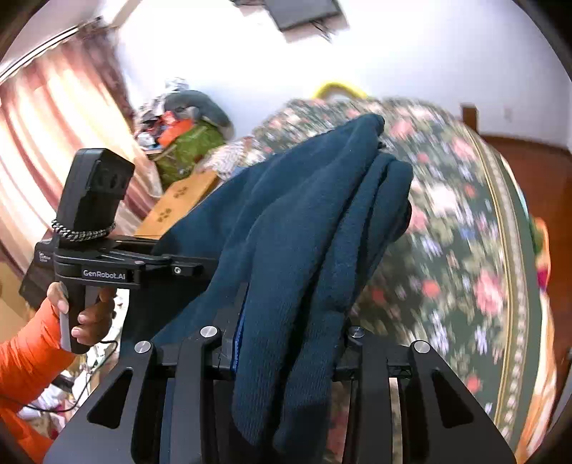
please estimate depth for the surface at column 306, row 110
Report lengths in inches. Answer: 25.6 inches
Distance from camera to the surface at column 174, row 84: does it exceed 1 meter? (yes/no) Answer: Yes
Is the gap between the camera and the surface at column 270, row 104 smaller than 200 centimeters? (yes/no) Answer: Yes
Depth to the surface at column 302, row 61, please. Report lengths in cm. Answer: 107.7 centimeters
